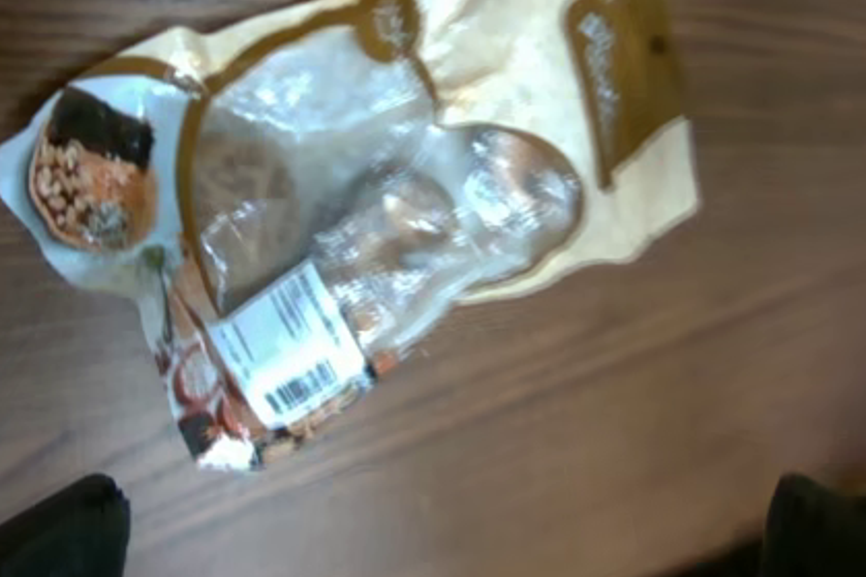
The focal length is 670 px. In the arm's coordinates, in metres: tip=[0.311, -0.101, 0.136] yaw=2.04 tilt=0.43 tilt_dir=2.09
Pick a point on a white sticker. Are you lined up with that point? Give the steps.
White sticker: at (288, 344)
Where the gripper would land: (259, 228)
Error right in the picture ~ 0.004 m
Error up in the picture ~ -0.038 m
Picture right, in the arm's axes = (cos(yaw), sin(yaw)) = (cos(2.04), sin(2.04)) = (-0.452, 0.892)
Picture up, in the arm's axes = (-sin(yaw), cos(yaw)) = (-0.892, -0.452)
Move = error right * picture right + error up * picture up = 0.004 * (-0.452, 0.892) + (-0.038) * (-0.892, -0.452) = (0.032, 0.021) m
New position = tip + move = (0.311, -0.101) + (0.032, 0.021) = (0.343, -0.080) m
Distance to move = sqrt(0.032**2 + 0.021**2) = 0.038 m
Lined up (within 0.02 m)? 0.038 >= 0.02, so no
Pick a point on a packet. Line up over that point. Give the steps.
Packet: at (337, 168)
Where the gripper would land: (259, 228)
Error right in the picture ~ 0.026 m
Error up in the picture ~ 0.014 m
Picture right, in the arm's axes = (cos(yaw), sin(yaw)) = (cos(2.04), sin(2.04)) = (-0.452, 0.892)
Picture up, in the arm's axes = (-sin(yaw), cos(yaw)) = (-0.892, -0.452)
Move = error right * picture right + error up * picture up = 0.026 * (-0.452, 0.892) + 0.014 * (-0.892, -0.452) = (-0.024, 0.017) m
New position = tip + move = (0.311, -0.101) + (-0.024, 0.017) = (0.287, -0.084) m
Distance to move = sqrt((-0.024)**2 + 0.017**2) = 0.029 m
Lined up before moving (within 0.02 m)? 0.029 >= 0.02, so no
